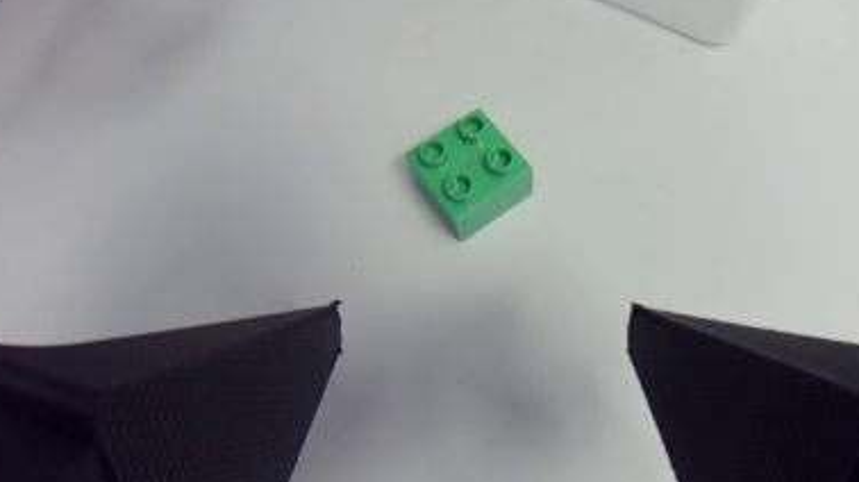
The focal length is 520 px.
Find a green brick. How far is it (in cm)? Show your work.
Position in the image: (469, 164)
Edge pixels: (431, 198), (510, 146)
Size in pixels = sqrt((510 - 431)^2 + (198 - 146)^2) = 95 px
Actual size: about 3.1 cm
Distance = focal length * actual size / size in pixels = 520 * 3.1 / 95 = 17.0 cm
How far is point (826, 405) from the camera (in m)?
0.050
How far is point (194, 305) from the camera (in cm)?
17.3
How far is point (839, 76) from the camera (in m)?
0.203
